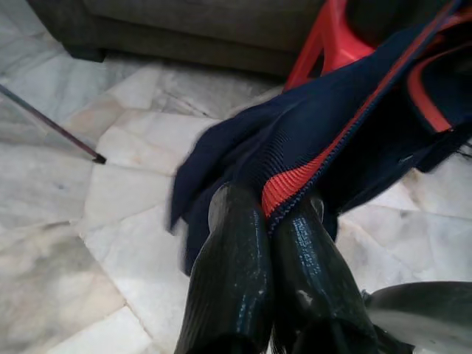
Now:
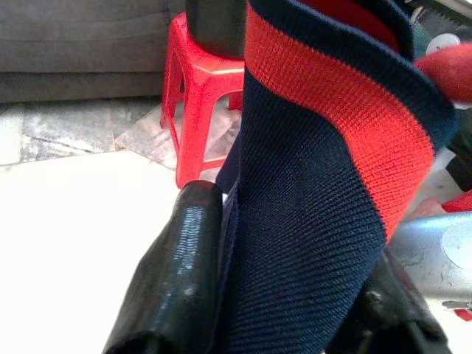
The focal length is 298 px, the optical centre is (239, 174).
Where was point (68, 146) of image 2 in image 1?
[190, 105]
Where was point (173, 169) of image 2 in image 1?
hidden
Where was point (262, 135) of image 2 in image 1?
moved
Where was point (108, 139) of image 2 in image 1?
[225, 107]
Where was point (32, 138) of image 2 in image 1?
[163, 91]
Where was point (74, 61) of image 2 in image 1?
[220, 27]
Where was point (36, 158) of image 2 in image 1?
[162, 110]
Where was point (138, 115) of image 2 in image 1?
[257, 91]
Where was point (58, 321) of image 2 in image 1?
[148, 257]
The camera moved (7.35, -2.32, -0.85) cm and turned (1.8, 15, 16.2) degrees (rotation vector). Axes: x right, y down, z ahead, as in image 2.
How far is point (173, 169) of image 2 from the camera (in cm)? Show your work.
In image 1: hidden, so can't triangulate
Depth ≈ 99.8 cm
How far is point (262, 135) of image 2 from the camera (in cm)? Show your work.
In image 1: it moved, so can't triangulate
Depth ≈ 6.7 cm
